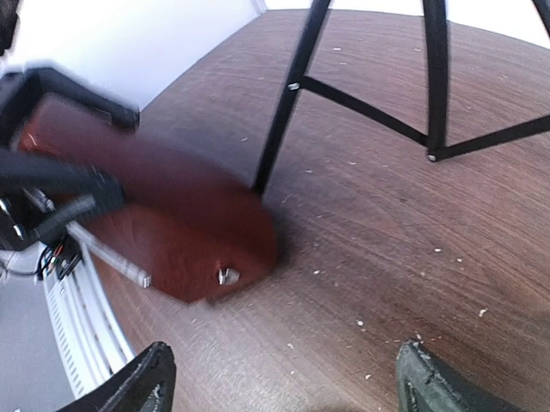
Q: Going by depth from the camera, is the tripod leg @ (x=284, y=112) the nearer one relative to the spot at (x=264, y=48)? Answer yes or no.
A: yes
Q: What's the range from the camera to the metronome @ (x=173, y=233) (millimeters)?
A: 178 mm
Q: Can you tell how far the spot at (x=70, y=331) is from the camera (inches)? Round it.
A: 13 in
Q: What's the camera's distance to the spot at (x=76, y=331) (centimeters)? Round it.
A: 31 cm
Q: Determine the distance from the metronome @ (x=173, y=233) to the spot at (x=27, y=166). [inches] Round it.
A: 4 in
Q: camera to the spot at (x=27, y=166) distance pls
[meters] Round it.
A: 0.09 m
